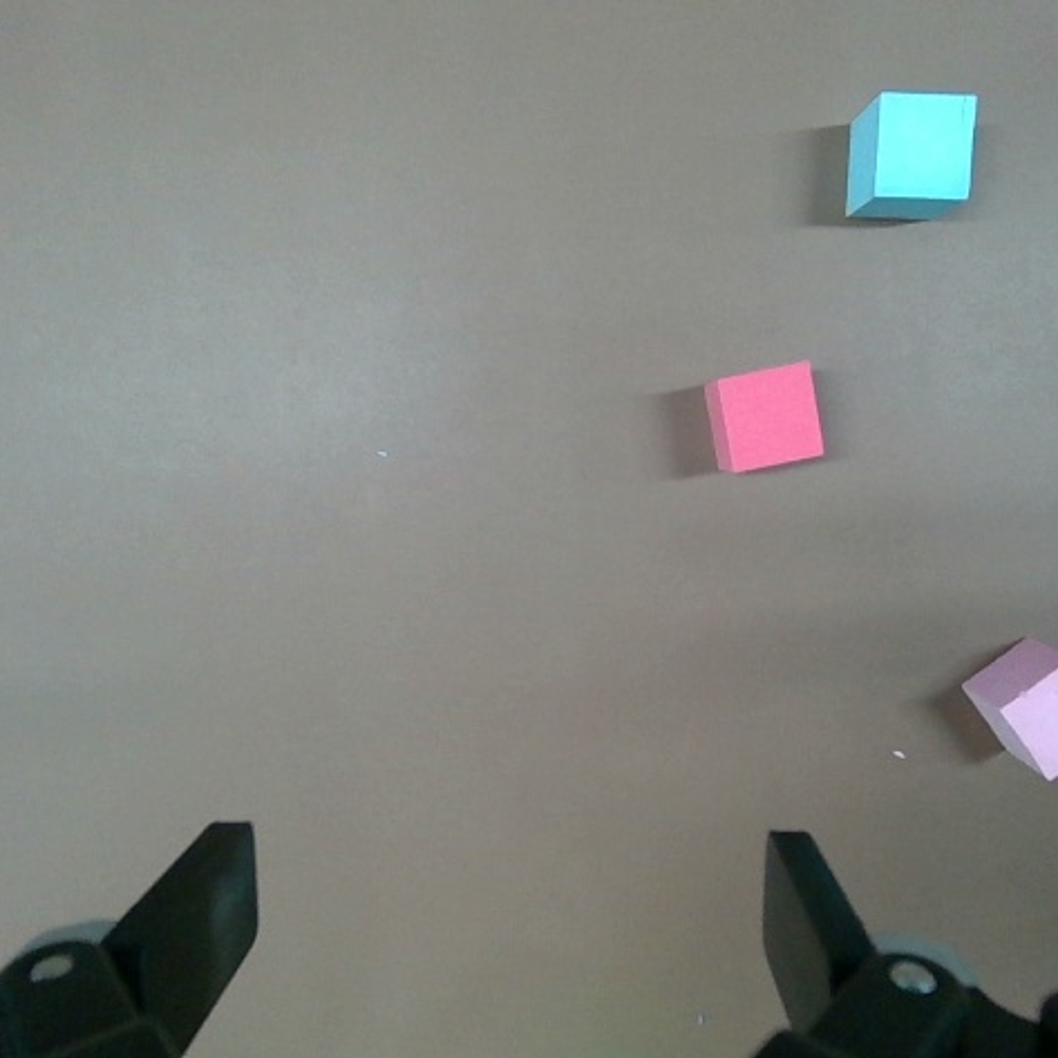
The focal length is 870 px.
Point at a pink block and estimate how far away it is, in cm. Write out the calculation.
Location: (761, 412)
Edge pixels: (756, 373), (774, 463)
Apparent span = sqrt((774 - 756)^2 + (463 - 373)^2) = 92 px
Physical span ≈ 5.8 cm
Depth = focal length * physical span / apparent span = 870 * 5.8 / 92 = 54.8 cm
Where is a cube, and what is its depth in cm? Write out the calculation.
Location: (909, 144)
Edge pixels: (851, 152), (972, 159)
Apparent span = sqrt((972 - 851)^2 + (159 - 152)^2) = 121 px
Physical span ≈ 7.4 cm
Depth = focal length * physical span / apparent span = 870 * 7.4 / 121 = 53.2 cm
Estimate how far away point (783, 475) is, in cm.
61.4
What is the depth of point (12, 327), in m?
0.599
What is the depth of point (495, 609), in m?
0.627
